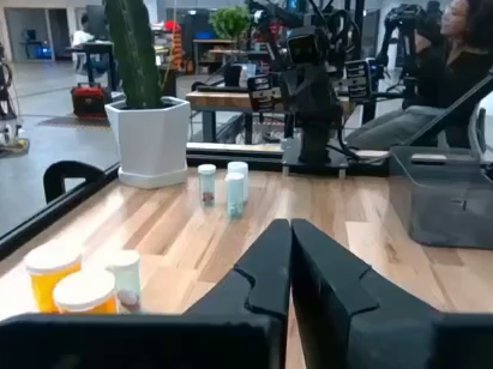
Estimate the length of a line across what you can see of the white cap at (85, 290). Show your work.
Physical span ≈ 4.5 cm
Edges: (53, 295), (115, 287)
Span in the image = √((115 − 53)² + (295 − 287)²) = 63 px
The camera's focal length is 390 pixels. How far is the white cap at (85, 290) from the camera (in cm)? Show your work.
Distance from the camera = focal length × physical span / span in the image = 390 × 4.5 / 63 = 27.9 cm
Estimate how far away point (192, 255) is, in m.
0.480
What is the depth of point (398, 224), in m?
0.565
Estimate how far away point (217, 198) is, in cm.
65.1
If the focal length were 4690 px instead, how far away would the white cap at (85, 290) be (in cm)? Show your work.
Distance from the camera = focal length × physical span / span in the image = 4690 × 4.5 / 63 = 335.0 cm
